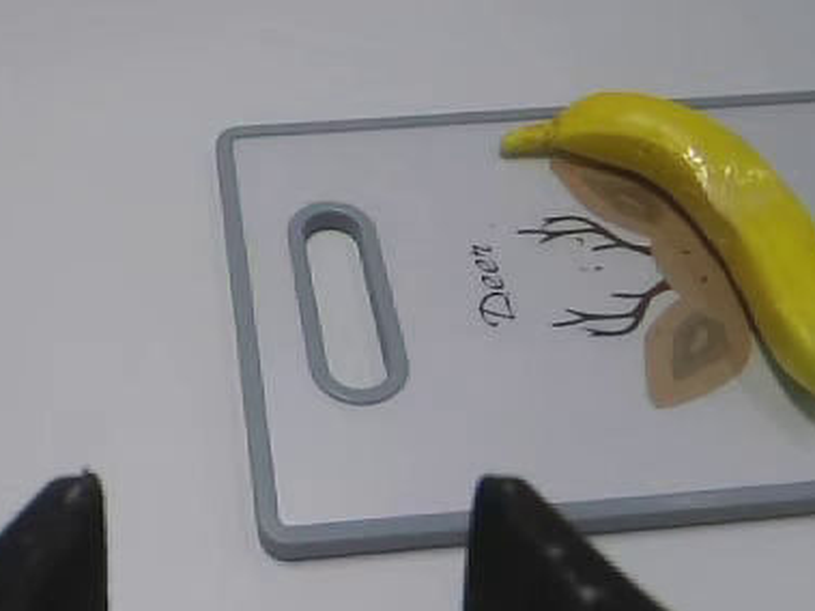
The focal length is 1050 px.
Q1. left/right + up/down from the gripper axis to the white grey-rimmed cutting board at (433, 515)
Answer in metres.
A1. The alignment correction needed for the white grey-rimmed cutting board at (433, 515) in the gripper's own frame is 0.057 m right and 0.142 m down.

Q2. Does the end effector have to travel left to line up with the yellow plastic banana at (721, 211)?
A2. No.

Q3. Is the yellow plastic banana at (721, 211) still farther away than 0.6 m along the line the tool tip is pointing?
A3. No.

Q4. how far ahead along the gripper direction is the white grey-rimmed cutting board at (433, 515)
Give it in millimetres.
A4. Moving straight along its axis, the tool tip reaches the level of the white grey-rimmed cutting board at (433, 515) after 226 mm.

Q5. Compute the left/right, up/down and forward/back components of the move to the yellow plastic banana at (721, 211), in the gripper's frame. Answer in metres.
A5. In the gripper's own frame, the offset from the fingertips to the yellow plastic banana at (721, 211) is 0.189 m right, 0.059 m down and 0.331 m forward.

